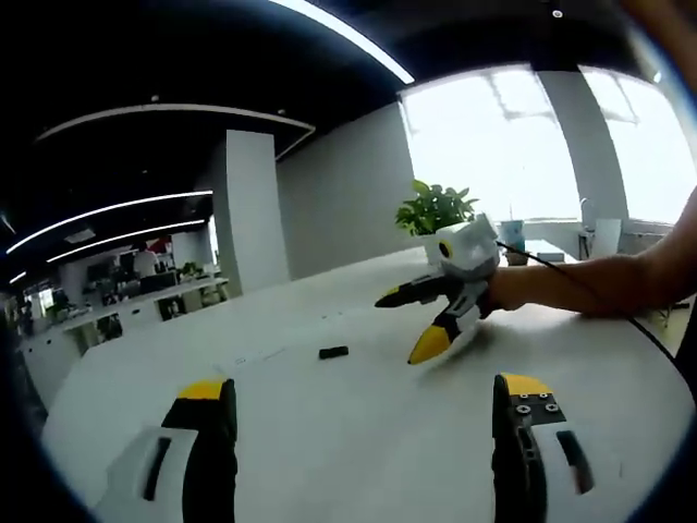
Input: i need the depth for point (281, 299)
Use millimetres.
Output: 689 millimetres.
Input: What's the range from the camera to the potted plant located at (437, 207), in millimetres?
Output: 869 millimetres.
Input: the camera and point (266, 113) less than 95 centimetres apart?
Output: No.
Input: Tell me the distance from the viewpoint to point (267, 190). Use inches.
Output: 95.5 inches.
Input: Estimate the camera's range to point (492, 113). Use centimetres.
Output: 156.9 centimetres.
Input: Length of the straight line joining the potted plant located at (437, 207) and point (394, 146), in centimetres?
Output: 185.7 centimetres.
